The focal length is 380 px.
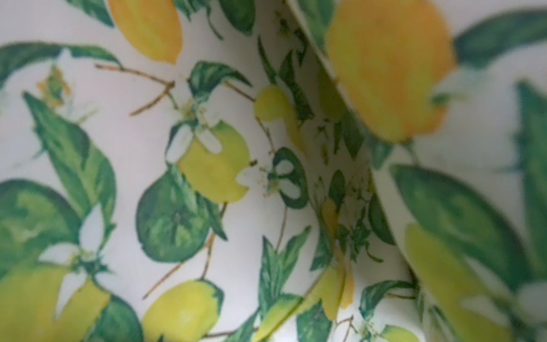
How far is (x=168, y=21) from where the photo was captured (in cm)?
8.3

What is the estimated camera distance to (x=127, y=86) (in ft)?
0.24

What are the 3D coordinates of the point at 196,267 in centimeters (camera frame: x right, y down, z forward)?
(-1.9, 2.1, 9.0)

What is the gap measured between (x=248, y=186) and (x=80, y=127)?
0.155ft

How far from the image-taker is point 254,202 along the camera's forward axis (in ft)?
0.34

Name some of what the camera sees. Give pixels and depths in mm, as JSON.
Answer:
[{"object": "lemon-print skirt", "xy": [197, 158], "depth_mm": 90}]

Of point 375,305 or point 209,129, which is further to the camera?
point 375,305

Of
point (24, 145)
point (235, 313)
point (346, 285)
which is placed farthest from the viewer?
point (346, 285)

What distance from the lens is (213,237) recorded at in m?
0.09

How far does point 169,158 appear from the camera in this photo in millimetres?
84

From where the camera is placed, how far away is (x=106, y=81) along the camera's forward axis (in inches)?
2.79

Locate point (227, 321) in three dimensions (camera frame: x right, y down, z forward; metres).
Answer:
(-0.012, 0.036, 0.097)

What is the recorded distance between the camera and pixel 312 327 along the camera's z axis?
121 mm

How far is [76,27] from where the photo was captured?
65 mm

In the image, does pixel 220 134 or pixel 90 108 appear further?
pixel 220 134

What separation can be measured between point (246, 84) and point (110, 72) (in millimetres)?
39

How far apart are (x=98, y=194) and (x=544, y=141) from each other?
0.226 ft
